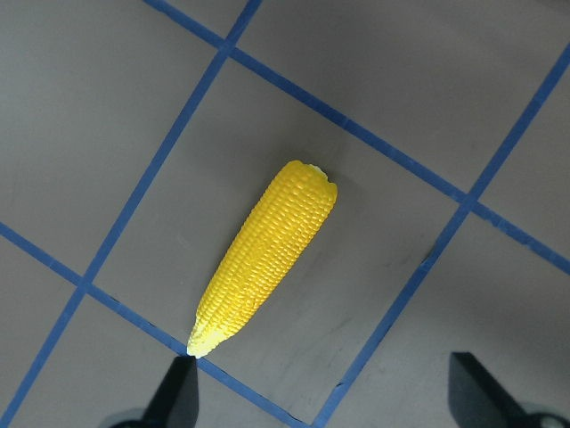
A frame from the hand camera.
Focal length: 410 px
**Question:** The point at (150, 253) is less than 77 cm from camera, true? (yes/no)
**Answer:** yes

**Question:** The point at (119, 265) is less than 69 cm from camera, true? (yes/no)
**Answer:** yes

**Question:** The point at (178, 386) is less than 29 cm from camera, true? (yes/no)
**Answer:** yes

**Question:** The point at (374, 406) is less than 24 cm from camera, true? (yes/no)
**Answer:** no

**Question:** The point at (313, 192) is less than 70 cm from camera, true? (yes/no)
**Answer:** yes

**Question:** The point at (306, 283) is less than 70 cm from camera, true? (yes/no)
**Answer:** yes

